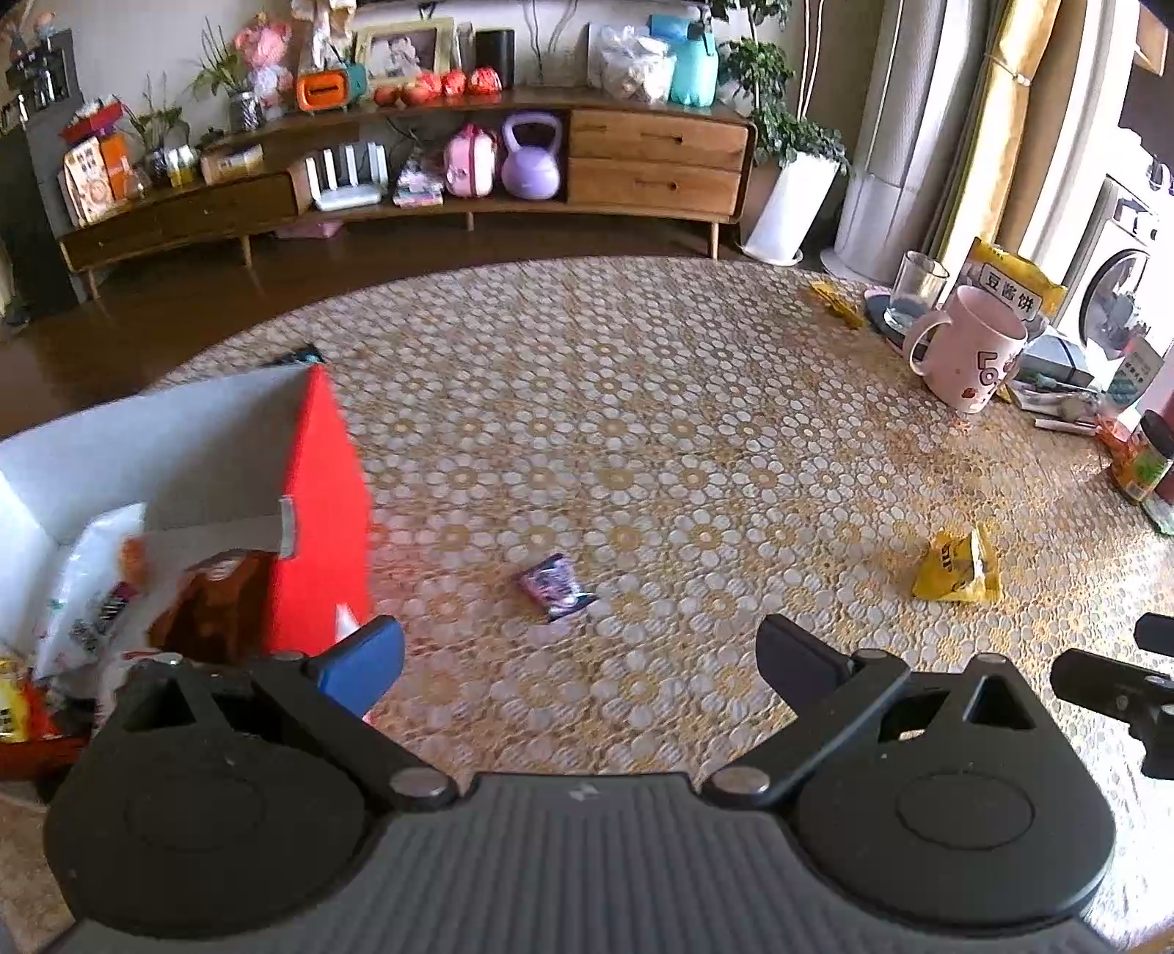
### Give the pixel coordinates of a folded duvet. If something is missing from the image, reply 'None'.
None

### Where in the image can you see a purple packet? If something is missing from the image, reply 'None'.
x=555, y=587

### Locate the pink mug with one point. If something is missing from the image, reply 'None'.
x=960, y=359

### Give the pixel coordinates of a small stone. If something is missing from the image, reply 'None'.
None

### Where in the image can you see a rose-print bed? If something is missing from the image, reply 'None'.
None

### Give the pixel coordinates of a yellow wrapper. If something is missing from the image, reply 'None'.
x=954, y=569

